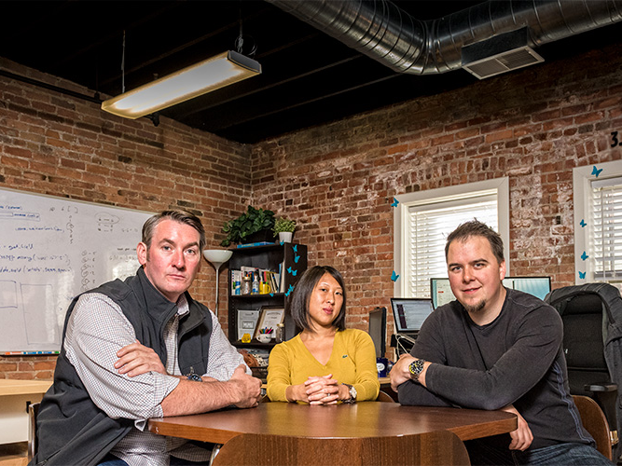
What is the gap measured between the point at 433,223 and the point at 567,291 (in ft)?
7.58

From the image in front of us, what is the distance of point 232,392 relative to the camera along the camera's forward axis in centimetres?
200

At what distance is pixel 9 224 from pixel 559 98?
4.55m

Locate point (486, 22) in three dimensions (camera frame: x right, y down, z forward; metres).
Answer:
(1.11, -1.33, 3.91)

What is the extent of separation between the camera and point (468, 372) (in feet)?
6.54

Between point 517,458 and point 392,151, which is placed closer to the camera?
point 517,458

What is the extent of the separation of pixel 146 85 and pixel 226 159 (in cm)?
266

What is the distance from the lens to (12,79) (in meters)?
5.27

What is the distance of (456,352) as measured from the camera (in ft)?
7.31

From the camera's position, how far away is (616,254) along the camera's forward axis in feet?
15.1

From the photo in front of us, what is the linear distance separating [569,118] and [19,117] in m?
4.54

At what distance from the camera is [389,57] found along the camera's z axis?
4185 millimetres

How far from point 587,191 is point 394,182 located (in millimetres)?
1784

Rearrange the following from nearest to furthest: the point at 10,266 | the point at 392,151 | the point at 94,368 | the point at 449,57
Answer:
1. the point at 94,368
2. the point at 449,57
3. the point at 10,266
4. the point at 392,151

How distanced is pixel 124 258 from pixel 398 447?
15.8ft

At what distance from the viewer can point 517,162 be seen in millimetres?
5120

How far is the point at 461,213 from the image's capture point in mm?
5542

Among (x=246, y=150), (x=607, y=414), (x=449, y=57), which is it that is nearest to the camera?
(x=607, y=414)

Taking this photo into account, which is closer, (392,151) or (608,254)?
(608,254)

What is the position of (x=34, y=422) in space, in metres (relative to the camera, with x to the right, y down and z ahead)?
(-0.92, 0.63, 2.08)

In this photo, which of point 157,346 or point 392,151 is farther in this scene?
point 392,151

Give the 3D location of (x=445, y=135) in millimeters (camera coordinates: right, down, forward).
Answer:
(1216, -882, 5592)

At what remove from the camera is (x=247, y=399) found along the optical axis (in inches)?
81.7
